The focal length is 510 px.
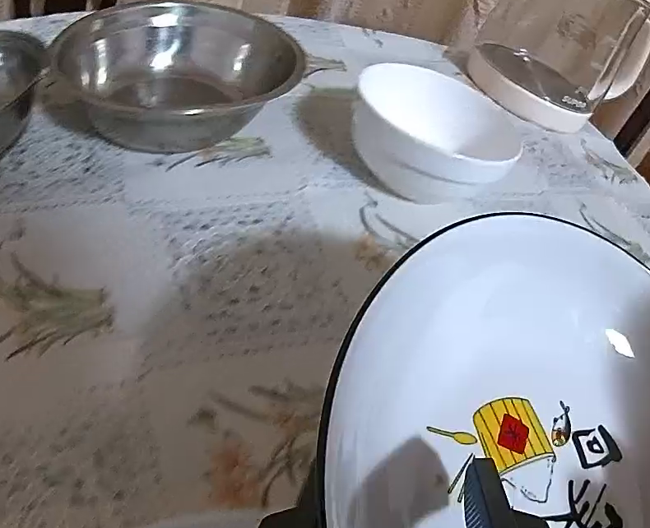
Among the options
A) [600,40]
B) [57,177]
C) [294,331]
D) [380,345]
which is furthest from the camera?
[600,40]

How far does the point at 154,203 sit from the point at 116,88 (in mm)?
110

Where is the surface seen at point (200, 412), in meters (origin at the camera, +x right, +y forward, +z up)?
(-0.050, 0.188, -0.056)

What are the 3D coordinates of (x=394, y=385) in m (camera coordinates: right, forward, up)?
(0.017, 0.124, -0.030)

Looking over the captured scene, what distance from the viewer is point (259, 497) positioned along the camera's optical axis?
171 mm

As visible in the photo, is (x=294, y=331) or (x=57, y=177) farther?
(x=57, y=177)

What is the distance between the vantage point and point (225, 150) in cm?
30.5

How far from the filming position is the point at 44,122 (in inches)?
11.30

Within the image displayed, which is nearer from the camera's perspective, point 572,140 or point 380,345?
point 380,345

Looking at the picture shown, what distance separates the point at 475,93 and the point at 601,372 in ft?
0.797

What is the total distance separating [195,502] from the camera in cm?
16.3

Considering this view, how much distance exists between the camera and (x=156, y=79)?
0.326 m

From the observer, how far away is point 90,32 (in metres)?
0.285

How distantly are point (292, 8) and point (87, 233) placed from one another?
1.652ft

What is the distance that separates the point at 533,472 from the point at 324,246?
6.48 inches

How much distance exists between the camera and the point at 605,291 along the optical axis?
0.160 metres

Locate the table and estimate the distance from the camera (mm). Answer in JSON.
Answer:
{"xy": [71, 293], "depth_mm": 210}

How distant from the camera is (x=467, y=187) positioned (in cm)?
28.7
